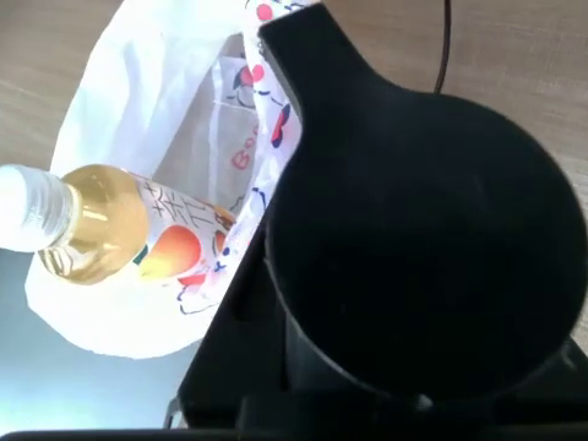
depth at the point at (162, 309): 28.3 centimeters.
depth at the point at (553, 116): 26.8 centimeters.
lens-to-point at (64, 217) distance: 21.8 centimeters.
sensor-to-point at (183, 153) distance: 40.5 centimeters.
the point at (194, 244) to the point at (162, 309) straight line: 5.1 centimeters.
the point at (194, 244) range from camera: 27.5 centimeters.
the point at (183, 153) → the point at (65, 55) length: 26.0 centimeters.
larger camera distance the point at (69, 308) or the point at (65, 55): The point at (65, 55).
